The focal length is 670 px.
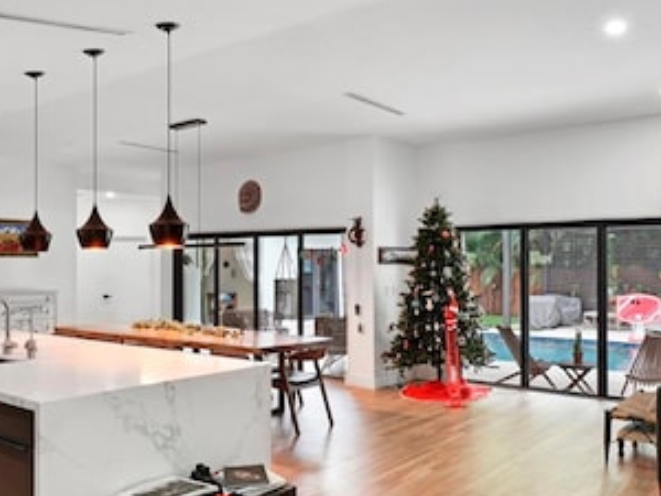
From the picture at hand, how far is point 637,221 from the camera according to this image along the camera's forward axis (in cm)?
694

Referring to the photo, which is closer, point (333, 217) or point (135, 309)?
point (333, 217)

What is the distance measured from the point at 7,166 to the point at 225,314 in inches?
138

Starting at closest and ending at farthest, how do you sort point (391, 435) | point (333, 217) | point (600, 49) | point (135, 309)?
point (600, 49) → point (391, 435) → point (333, 217) → point (135, 309)

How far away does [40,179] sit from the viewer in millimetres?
9614

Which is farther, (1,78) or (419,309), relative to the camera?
(419,309)

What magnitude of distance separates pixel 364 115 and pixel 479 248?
2376mm

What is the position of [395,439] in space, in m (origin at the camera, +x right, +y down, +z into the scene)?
(0.56, 1.63, 5.61)

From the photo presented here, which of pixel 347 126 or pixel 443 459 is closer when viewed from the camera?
pixel 443 459

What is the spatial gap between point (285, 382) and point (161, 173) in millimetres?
5905

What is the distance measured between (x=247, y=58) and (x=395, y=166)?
147 inches

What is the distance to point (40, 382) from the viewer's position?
3169 mm

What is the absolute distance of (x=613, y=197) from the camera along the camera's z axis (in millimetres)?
7097

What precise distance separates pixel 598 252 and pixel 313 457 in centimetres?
400

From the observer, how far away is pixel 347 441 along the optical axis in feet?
18.3

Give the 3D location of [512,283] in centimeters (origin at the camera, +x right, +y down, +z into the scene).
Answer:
(218, 43, 790)

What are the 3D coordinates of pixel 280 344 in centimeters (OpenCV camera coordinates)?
(-42, 86, 587)

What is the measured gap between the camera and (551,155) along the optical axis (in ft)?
24.8

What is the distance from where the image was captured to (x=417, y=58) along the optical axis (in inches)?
196

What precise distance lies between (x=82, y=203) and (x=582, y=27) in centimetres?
1088

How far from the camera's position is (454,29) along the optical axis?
14.3 feet

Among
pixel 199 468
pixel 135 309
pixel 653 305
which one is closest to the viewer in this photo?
pixel 199 468

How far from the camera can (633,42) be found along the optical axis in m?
4.56
